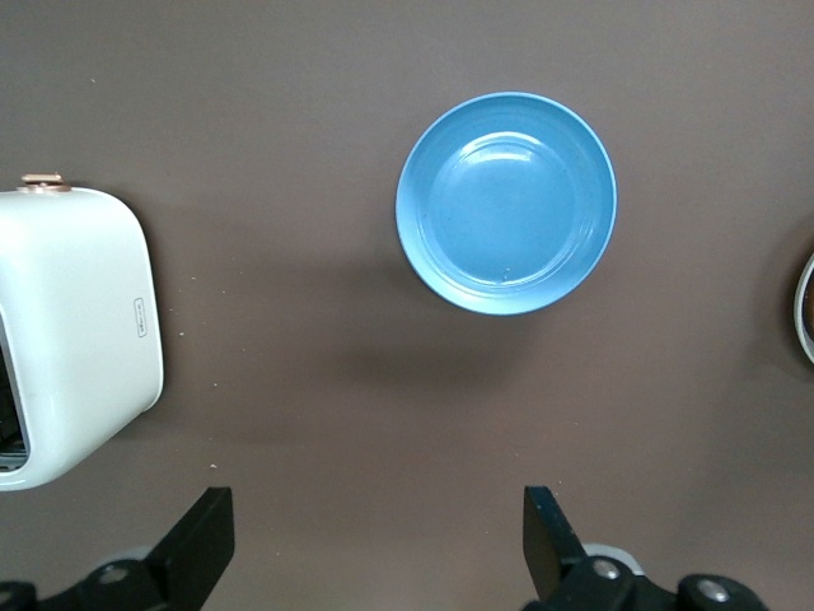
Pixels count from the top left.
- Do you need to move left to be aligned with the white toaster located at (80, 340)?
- Yes.
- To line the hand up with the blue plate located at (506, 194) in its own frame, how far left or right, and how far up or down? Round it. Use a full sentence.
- Aligning the claw with the blue plate located at (506, 194) in the gripper frame takes 10cm right and 14cm up.
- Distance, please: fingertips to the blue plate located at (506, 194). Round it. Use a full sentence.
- The blue plate located at (506, 194) sits 36cm from the gripper's fingertips.
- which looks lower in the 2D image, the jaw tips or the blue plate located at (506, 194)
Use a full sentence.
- In the 2D image, the jaw tips appear lower than the blue plate located at (506, 194).
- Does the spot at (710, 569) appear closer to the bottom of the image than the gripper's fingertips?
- Yes.
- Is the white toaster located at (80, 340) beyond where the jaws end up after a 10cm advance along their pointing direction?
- Yes.
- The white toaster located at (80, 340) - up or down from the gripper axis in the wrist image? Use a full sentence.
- As shown by the wrist cam, the gripper reaches the white toaster located at (80, 340) in aim by moving up.
